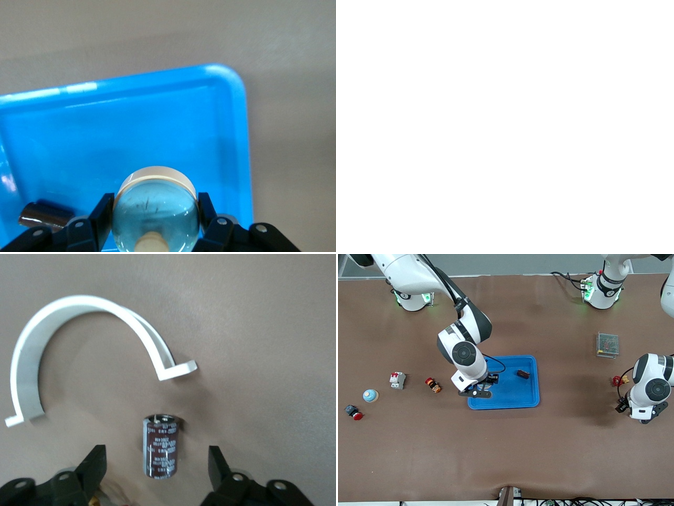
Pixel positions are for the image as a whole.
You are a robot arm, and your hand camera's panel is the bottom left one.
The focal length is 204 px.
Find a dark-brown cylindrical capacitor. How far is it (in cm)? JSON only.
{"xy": [161, 446], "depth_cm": 16.1}
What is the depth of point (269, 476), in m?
0.168
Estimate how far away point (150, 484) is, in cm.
19.9
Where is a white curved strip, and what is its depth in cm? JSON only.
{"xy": [46, 326], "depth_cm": 18.9}
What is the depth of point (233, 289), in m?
0.156
